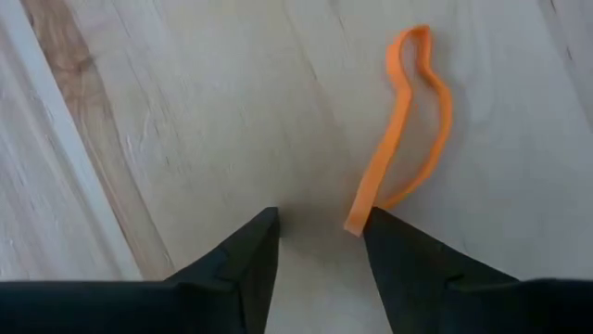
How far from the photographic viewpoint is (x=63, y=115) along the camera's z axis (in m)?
0.105

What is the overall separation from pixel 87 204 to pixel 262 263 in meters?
0.074

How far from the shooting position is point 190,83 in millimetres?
106

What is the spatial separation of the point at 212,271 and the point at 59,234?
0.266 feet

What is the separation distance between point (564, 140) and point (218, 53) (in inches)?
5.17

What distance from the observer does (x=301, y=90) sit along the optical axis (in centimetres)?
10.7

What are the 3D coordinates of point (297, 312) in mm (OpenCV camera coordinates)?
(0, 52, 109)

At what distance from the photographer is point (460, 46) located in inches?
4.28

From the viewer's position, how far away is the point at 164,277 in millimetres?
107

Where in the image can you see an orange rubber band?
(407, 121)

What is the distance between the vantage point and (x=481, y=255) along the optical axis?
4.34 inches

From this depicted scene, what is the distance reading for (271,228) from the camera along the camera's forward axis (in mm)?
86

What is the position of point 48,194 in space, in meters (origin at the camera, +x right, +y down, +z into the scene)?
(-0.089, 0.009, 0.105)

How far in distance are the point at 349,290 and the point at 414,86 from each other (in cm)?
7.8

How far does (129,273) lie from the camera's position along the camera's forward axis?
0.107 m
